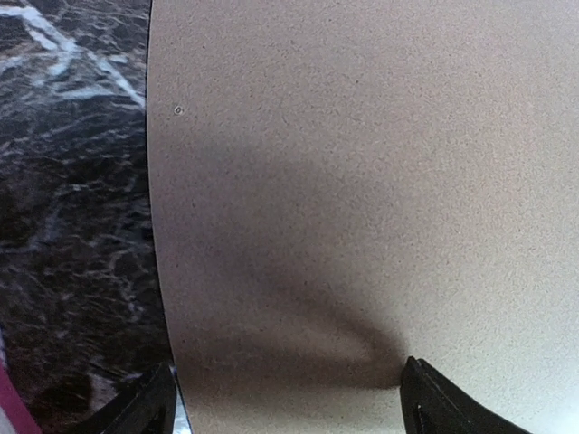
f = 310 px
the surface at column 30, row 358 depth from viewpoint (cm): 7.2
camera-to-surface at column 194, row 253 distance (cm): 10.4
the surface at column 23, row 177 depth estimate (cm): 7.8
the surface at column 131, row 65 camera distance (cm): 10.3
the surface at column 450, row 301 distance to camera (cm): 10.7
